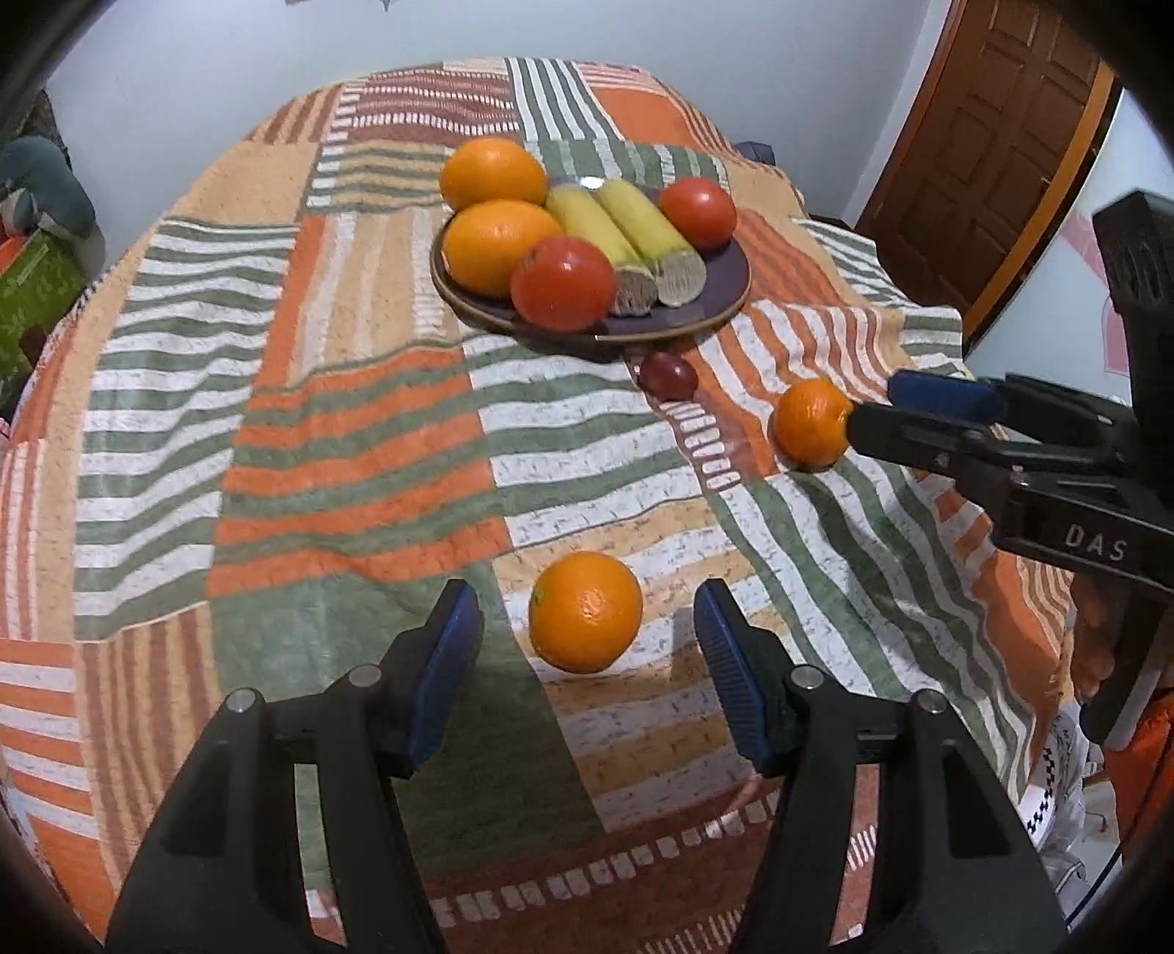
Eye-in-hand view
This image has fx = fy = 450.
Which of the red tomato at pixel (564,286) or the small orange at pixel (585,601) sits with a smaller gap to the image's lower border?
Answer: the small orange
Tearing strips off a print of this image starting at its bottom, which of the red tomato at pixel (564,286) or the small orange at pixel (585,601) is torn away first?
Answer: the small orange
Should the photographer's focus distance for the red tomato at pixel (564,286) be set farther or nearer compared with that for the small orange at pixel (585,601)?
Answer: farther
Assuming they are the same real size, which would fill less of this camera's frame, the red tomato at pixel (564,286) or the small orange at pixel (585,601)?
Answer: the red tomato
